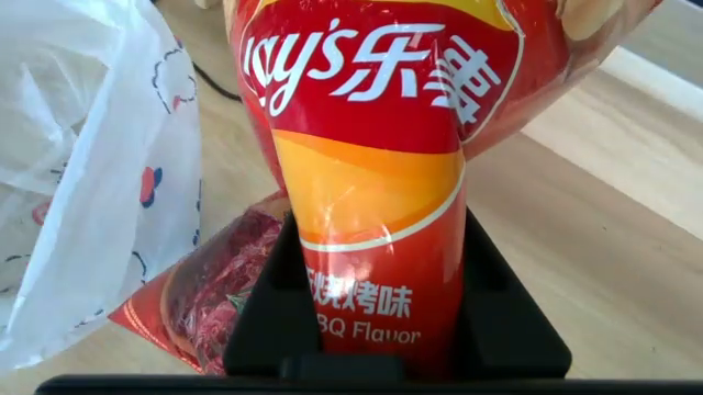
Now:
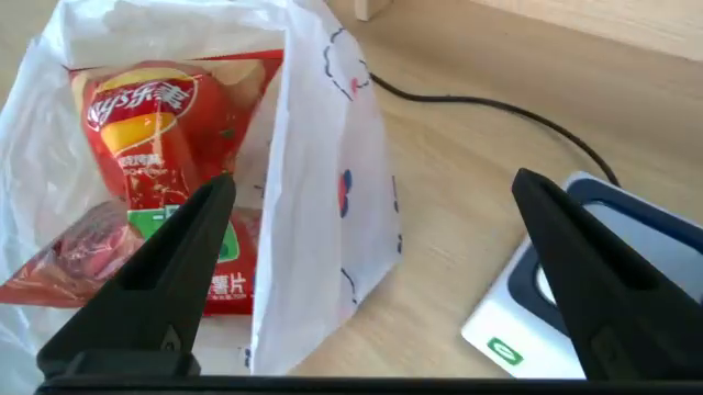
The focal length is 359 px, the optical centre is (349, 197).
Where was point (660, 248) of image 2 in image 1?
hidden
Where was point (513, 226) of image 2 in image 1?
hidden
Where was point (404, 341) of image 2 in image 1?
hidden
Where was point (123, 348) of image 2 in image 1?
on the gripper
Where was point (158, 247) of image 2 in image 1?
on the gripper
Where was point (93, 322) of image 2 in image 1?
on the gripper
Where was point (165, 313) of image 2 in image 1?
on the gripper
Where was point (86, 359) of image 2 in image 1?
on the gripper
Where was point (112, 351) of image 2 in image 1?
on the gripper
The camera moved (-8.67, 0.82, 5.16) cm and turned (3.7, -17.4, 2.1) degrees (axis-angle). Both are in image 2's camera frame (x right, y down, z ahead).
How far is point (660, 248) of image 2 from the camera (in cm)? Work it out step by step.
Same point in image 1: hidden, so can't triangulate
Depth ≈ 16.5 cm
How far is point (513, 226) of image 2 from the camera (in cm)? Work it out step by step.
Same point in image 1: hidden, so can't triangulate
Depth ≈ 25.0 cm
